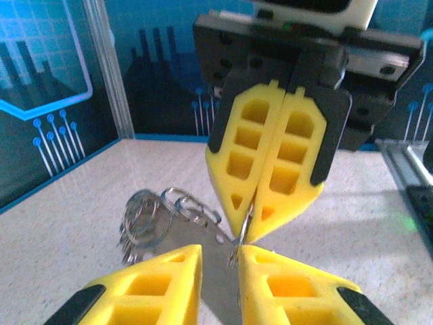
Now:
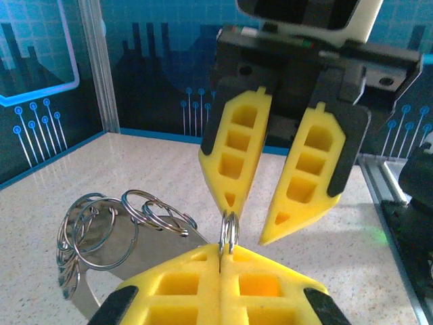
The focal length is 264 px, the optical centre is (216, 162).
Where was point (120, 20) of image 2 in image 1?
[127, 28]
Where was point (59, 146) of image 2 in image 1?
[77, 155]
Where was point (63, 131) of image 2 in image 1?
[81, 140]
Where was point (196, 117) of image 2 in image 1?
[208, 117]
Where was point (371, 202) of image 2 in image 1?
[395, 188]
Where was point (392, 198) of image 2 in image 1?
[418, 183]
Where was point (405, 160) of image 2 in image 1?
[428, 141]
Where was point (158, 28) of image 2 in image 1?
[164, 32]
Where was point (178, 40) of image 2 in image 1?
[185, 41]
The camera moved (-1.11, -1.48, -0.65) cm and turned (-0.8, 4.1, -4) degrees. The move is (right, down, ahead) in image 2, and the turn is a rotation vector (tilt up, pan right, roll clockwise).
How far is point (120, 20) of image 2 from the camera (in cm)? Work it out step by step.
Match in image 1: (127, 28)
Lens distortion: small
With the camera's turn undone = (127, 28) rotated by (0.8, -4.1, 4) degrees = (115, 13)
Parallax in y = 13 − 20 = -7 px, too small to triangulate
Depth by eye ≈ 70.3 cm
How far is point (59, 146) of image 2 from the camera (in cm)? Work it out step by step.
Match in image 1: (77, 155)
Lens distortion: small
With the camera's turn undone = (77, 155) rotated by (0.8, -4.1, 4) degrees = (53, 140)
Parallax in x = 53 − 59 = -6 px, too small to triangulate
Depth by eye ≈ 69.2 cm
